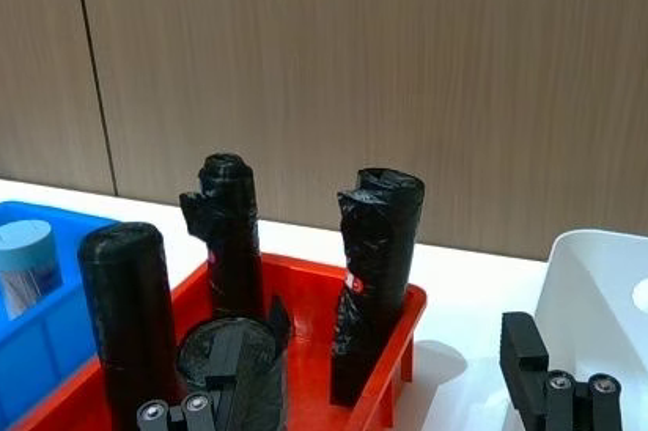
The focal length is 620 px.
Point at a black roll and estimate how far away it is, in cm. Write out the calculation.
Location: (382, 208)
Edges: (343, 403), (386, 169)
Size in pixels = sqrt((386 - 343)^2 + (403 - 169)^2) = 238 px
Physical size: about 16.4 cm
Distance = focal length * physical size / size in pixels = 620 * 16.4 / 238 = 42.7 cm
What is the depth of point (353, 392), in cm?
42.5
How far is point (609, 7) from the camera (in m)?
0.519
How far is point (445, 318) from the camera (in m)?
0.541
